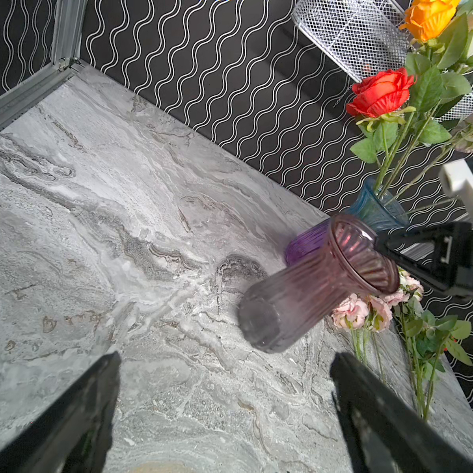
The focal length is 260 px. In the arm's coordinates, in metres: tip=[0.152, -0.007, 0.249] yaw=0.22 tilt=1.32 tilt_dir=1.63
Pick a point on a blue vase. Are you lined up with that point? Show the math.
Blue vase: pixel (375, 209)
Spot straight below the gripper: (82, 459)
Error right in the picture: about 0.299 m
Error up in the picture: about 0.294 m
Picture right, in the arm's axes = (cos(yaw), sin(yaw)) = (cos(0.22), sin(0.22)) = (0.976, 0.218)
Picture up, in the arm's axes = (-sin(yaw), cos(yaw)) = (-0.218, 0.976)
Move = error right * picture right + error up * picture up = 0.299 * (0.976, 0.218) + 0.294 * (-0.218, 0.976) = (0.228, 0.352) m
Goal = tip + move = (0.152, -0.007) + (0.228, 0.352) = (0.380, 0.345) m
Length of the move = sqrt(0.228^2 + 0.352^2) = 0.419 m
Lined up (within 0.02 m)? 0.419 >= 0.02, so no
